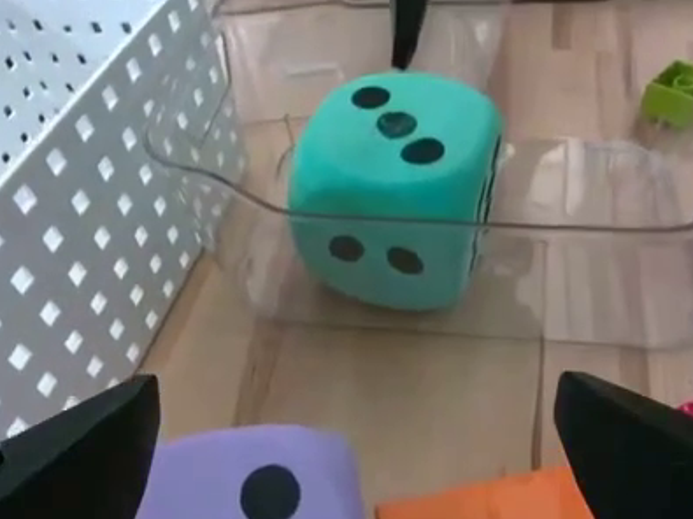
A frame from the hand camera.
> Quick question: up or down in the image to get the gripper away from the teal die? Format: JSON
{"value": "down"}
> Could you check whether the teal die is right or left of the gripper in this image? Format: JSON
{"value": "right"}
